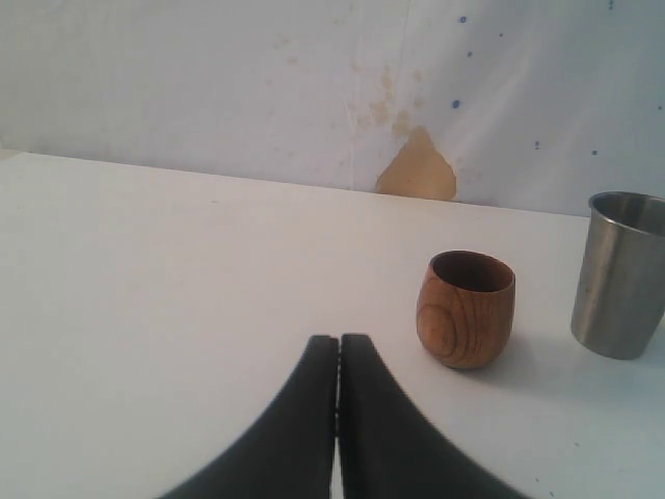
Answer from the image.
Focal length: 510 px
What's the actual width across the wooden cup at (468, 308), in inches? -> 2.4in
